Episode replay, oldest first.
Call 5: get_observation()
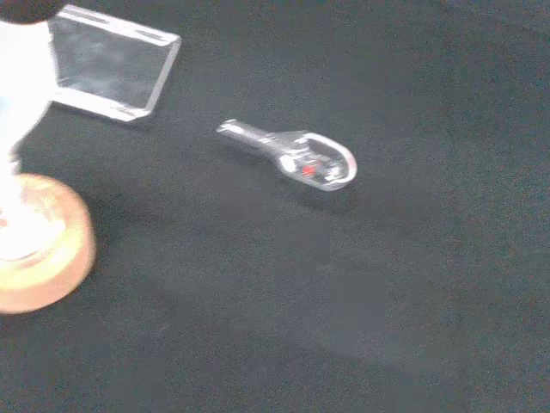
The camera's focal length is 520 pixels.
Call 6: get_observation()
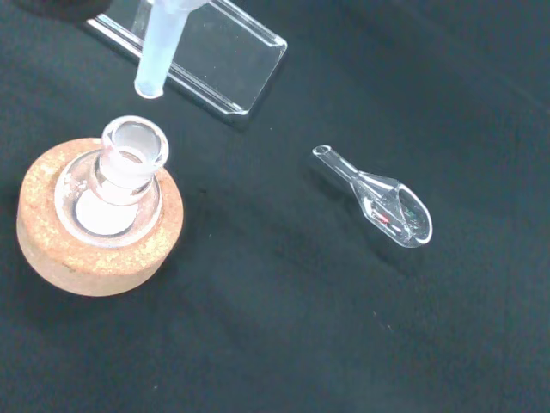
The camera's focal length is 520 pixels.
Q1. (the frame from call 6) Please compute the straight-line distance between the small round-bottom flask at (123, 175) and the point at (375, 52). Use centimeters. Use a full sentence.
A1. A straight line from the small round-bottom flask at (123, 175) to the point at (375, 52) would be 33.6 cm long.

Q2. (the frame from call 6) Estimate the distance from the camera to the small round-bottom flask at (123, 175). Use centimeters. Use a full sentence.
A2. Relative to the camera, the small round-bottom flask at (123, 175) sits at a depth of 22.7 cm.

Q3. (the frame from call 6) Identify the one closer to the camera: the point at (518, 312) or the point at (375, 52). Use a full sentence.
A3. Measured from the camera, the closer of the point at (518, 312) and the point at (375, 52) is the point at (518, 312).

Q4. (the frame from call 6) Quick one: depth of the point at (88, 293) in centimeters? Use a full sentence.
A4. The distance from the camera to the point at (88, 293) is 26.7 cm.

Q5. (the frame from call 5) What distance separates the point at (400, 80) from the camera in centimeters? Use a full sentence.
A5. The range from the camera to the point at (400, 80) is 49.4 cm.

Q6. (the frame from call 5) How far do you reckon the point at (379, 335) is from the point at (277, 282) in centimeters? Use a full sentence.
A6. The point at (379, 335) and the point at (277, 282) are 7.6 cm apart.

